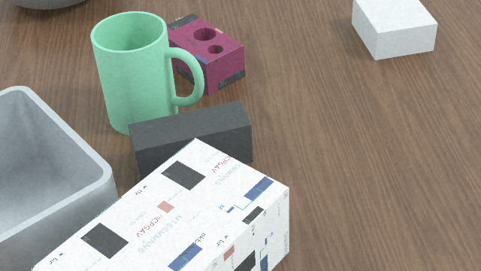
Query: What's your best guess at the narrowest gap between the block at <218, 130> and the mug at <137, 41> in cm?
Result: 3.0cm.
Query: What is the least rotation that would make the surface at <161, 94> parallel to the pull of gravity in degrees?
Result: 0 degrees.
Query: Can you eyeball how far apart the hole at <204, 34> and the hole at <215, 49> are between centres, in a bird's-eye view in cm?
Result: 3.4cm.
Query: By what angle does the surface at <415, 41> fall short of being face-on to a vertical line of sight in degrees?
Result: 90 degrees.
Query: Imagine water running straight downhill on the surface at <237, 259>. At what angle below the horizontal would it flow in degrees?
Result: 90 degrees.
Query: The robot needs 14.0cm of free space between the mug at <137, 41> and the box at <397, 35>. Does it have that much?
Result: Yes.
